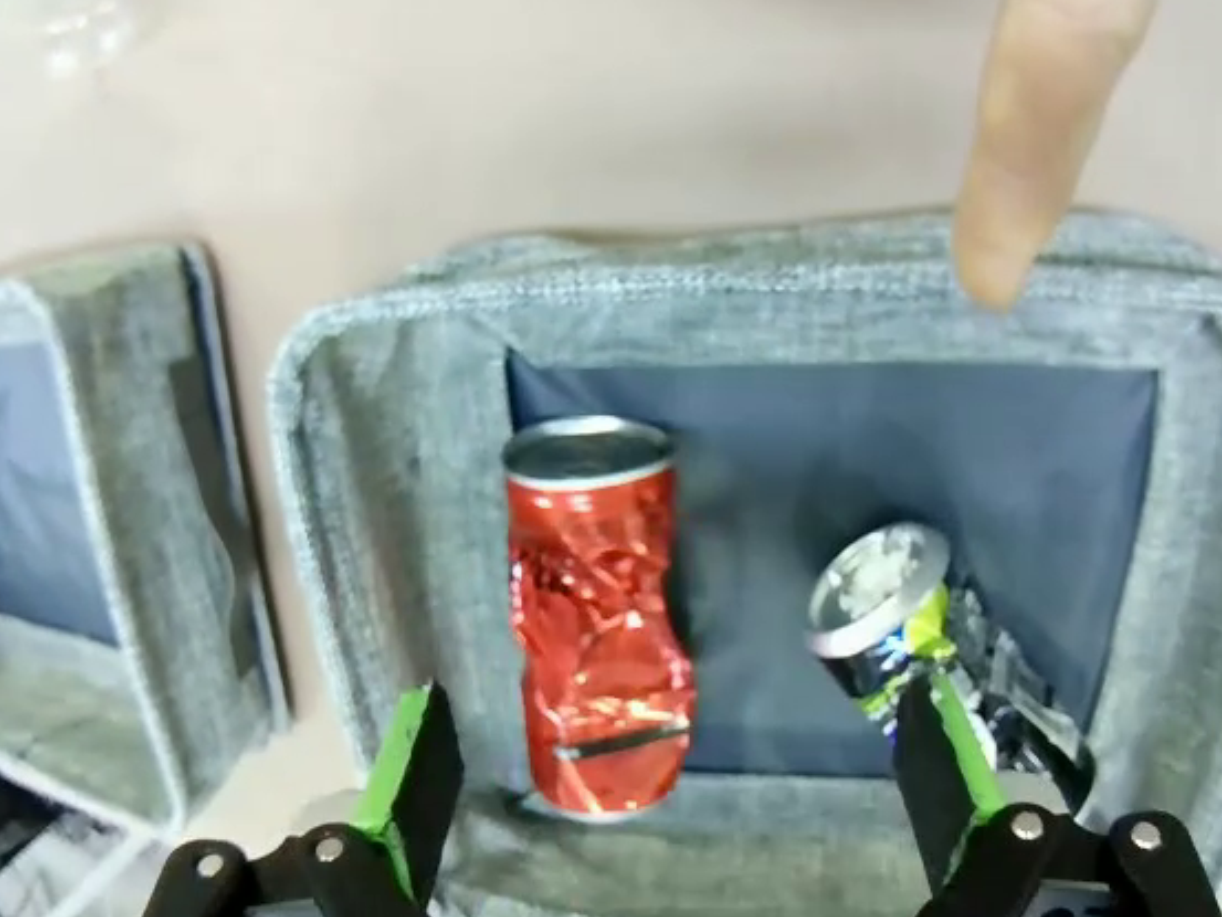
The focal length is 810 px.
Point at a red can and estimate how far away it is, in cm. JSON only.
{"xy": [606, 688], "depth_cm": 24.6}
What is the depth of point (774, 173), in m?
0.222
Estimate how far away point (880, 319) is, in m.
0.220
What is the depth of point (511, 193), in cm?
24.3
